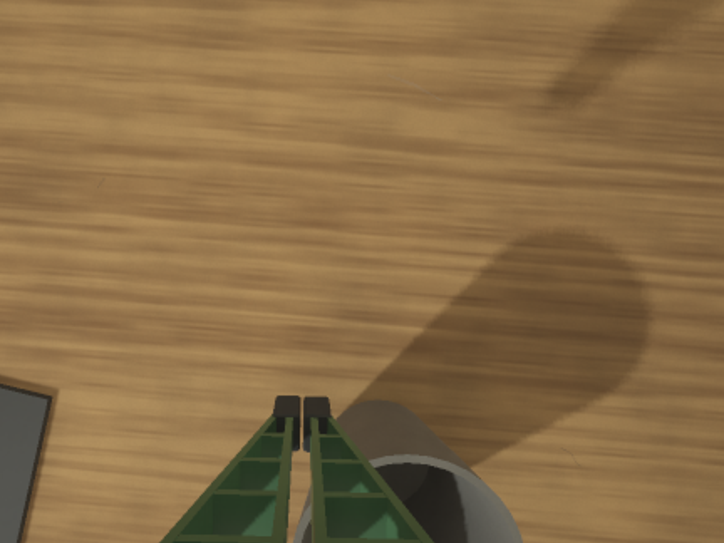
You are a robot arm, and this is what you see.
Operator: If I'm looking through this camera, how far away is the cup seen at (434, 505)?
Robot: Its depth is about 27.7 cm.
Operator: what is distance of point (238, 180) to the camera
Robot: Its depth is about 27.7 cm.
Operator: How far is point (106, 133) from me, looking through this camera?
Robot: I'd estimate 26.8 cm.
Operator: What distance separates point (589, 471) from the camera?
Robot: The camera is 30.7 cm from point (589, 471).
Operator: Compute the depth of point (694, 67) in camera coordinates.
Robot: It's about 29.1 cm away.
Operator: Distance from the cup seen at (434, 505) to point (210, 143)?
Robot: Around 22.0 cm, point to point.
